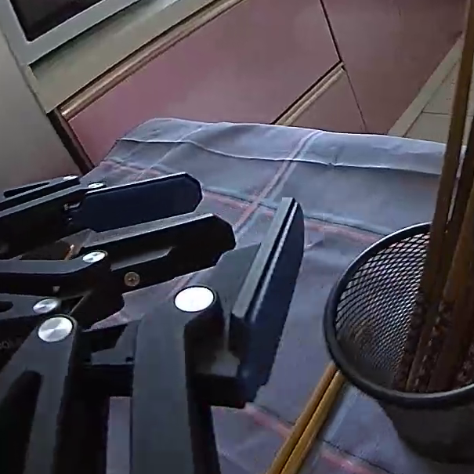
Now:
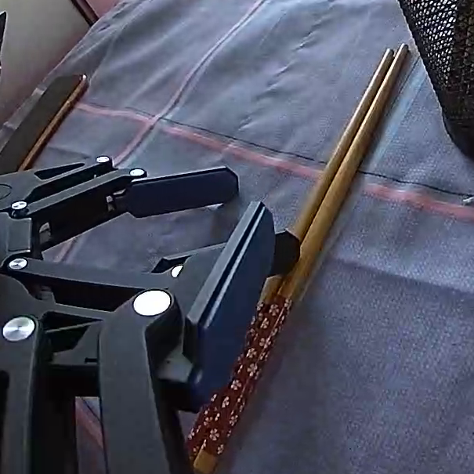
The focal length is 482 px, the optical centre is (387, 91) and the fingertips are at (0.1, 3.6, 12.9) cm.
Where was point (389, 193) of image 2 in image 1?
[341, 462]
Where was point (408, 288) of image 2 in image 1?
out of view
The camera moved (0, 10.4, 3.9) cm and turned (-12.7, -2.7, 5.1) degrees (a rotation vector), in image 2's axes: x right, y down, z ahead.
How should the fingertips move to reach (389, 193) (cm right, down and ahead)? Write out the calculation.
Match in image 1: (341, 462)
Lens distortion: too large to triangulate
Estimated depth: about 19.2 cm
Right of the camera = (x - centre x) * depth / focal length = (389 - 387) * 19.2 / 482 = 0.1 cm
Down from the camera = (y - centre y) * depth / focal length = (193 - 91) * 19.2 / 482 = 4.1 cm
From the fingertips = (right, down, depth) - fingertips = (0.1, 4.1, 19.2) - (0.1, 3.6, 12.9) = (0.0, 0.5, 6.3) cm
Would the fingertips close on that exact spot? no
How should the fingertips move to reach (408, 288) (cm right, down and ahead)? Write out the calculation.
Match in image 1: out of view, so can't triangulate
Estimated depth: about 15.8 cm
Right of the camera: about 0.7 cm
Down from the camera: about 6.9 cm
From the fingertips = (right, down, depth) - fingertips = (0.7, 6.9, 15.8) - (0.1, 3.6, 12.9) = (0.6, 3.3, 2.9) cm
Would the fingertips close on that exact spot? no
